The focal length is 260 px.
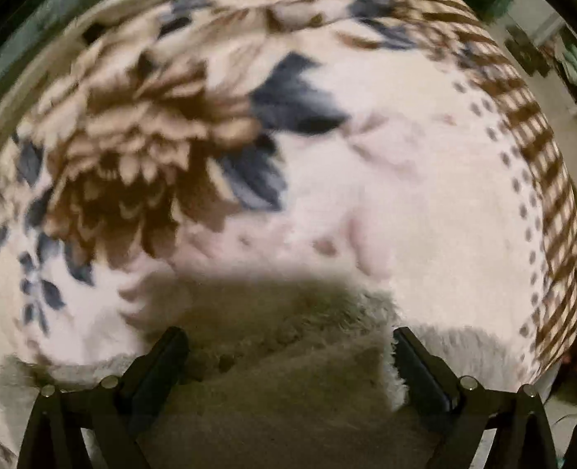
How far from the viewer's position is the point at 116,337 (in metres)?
0.098

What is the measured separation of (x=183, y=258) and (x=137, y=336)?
48mm

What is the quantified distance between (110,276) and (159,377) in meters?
0.058

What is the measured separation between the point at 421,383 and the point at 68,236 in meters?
0.178

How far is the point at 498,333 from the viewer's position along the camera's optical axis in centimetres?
9.9

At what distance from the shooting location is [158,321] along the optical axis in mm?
99

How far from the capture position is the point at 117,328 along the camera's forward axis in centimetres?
9.8

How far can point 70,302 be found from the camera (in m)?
0.098

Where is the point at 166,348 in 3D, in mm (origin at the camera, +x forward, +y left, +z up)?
(81, 46, -42)

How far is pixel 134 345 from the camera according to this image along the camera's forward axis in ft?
0.321

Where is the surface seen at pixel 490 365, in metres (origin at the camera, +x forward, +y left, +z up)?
(0.096, -0.118, -0.072)

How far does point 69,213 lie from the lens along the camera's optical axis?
3.79 inches

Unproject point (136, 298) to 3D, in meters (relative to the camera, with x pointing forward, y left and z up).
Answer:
(0.099, 0.070, -0.028)

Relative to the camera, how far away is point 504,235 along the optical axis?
4.00 inches

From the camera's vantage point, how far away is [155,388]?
2.67 inches
